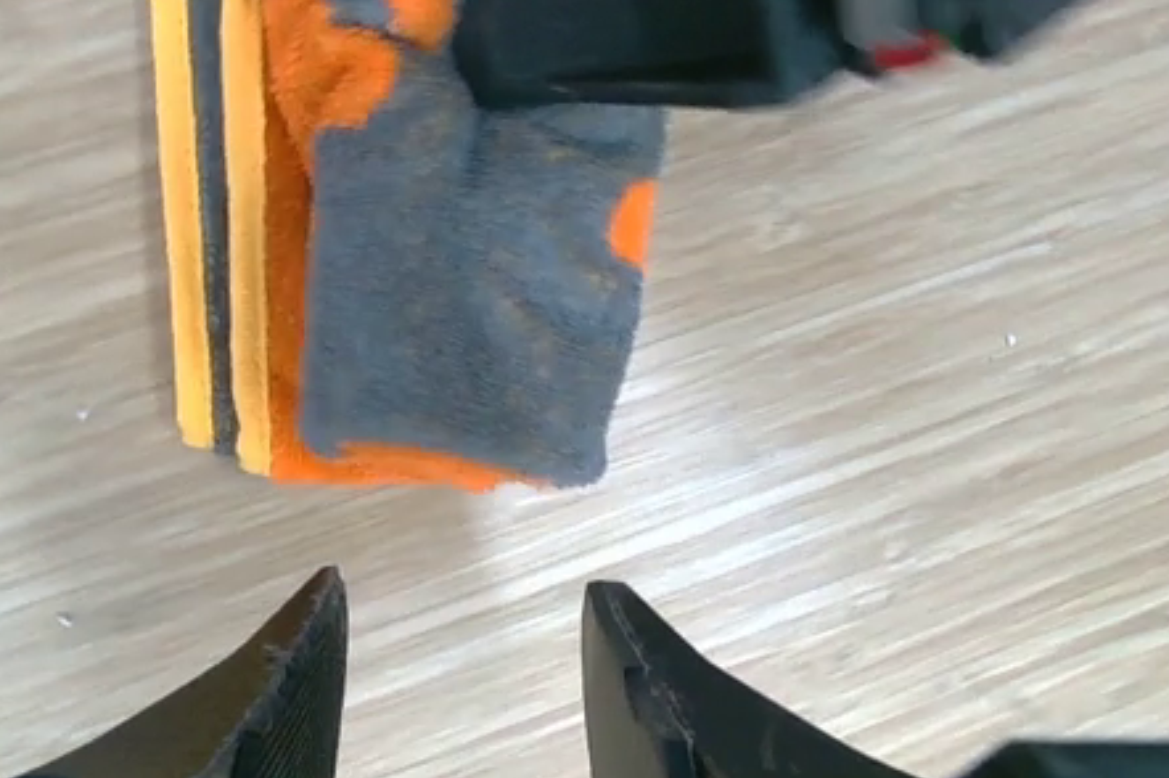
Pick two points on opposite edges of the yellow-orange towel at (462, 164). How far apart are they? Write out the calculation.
Actual span ≈ 9.3 cm
Opposite edges: (162, 164), (659, 164)
Span in the image = 659 - 162 = 497 px
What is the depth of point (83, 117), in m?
0.196
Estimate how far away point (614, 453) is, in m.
0.228
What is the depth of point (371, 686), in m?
0.226
